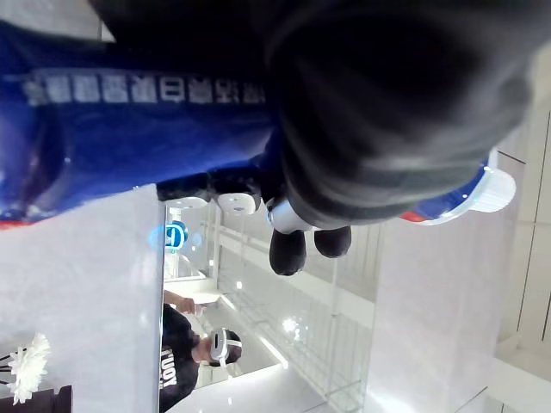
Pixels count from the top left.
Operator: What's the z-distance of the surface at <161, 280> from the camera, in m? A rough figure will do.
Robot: 0.44 m.
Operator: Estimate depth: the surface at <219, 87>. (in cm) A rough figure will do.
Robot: 6 cm.
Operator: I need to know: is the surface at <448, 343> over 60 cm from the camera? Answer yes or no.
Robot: Yes.
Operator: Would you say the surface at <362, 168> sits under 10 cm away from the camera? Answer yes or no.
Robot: Yes.
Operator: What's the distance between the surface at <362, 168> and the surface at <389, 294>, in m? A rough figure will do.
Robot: 0.91 m.
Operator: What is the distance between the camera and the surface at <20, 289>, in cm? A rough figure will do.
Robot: 34 cm.
